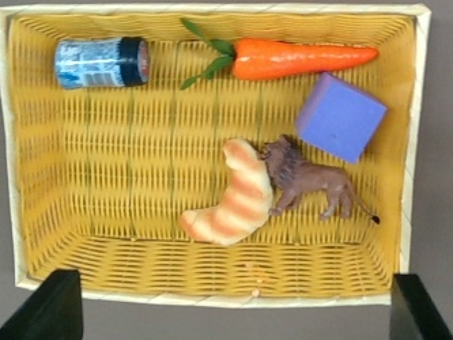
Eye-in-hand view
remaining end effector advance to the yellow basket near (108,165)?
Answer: ~15.3 in.
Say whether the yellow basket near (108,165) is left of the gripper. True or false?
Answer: True.
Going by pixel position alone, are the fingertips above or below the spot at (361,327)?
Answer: Above.
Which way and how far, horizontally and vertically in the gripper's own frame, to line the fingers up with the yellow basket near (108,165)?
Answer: 6.4 in left and 2.4 in down.
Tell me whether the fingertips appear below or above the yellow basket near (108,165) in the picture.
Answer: Below.
